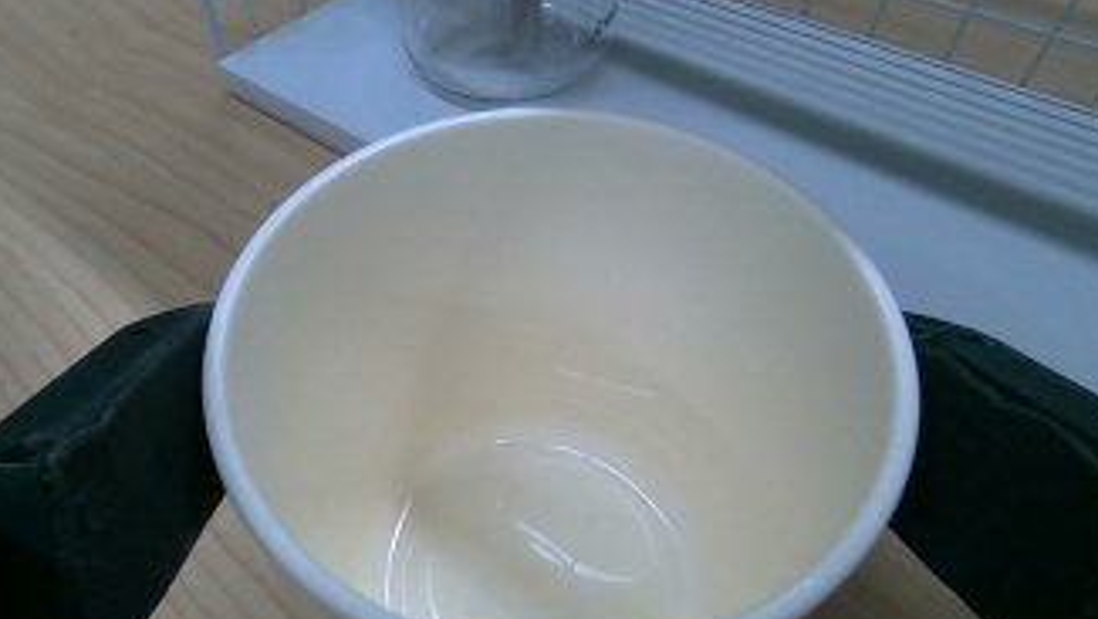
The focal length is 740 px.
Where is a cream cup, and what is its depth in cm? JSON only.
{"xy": [562, 421], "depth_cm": 15.2}
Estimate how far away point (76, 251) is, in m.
0.227
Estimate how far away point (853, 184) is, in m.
0.210
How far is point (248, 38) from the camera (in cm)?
30.4
